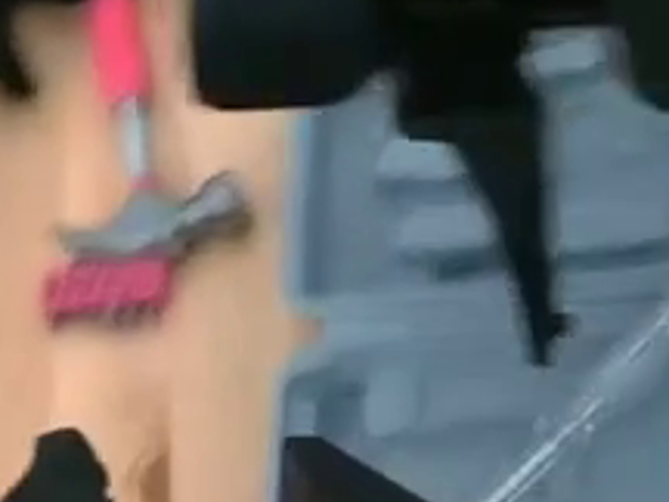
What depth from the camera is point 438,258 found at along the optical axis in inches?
12.70

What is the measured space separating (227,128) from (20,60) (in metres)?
0.108

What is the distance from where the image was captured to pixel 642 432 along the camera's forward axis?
0.296 m

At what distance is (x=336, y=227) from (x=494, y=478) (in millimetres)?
95

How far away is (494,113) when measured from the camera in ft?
0.668

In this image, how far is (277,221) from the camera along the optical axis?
36.8cm

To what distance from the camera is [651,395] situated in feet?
0.984

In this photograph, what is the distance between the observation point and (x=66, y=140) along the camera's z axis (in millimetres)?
413

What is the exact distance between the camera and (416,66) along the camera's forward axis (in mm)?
205

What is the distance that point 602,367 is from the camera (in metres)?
0.305

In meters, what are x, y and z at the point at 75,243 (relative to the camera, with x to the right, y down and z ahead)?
(-0.098, -0.003, 0.370)

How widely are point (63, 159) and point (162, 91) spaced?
1.96 inches

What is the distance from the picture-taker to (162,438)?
1.091ft

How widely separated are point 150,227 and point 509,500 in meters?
0.157

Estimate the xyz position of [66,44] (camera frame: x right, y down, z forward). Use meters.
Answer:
(-0.121, -0.093, 0.443)

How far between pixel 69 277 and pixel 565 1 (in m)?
0.220

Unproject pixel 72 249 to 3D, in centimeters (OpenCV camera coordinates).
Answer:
(-10.0, -0.1, 37.3)

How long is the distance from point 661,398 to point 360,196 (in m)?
0.109
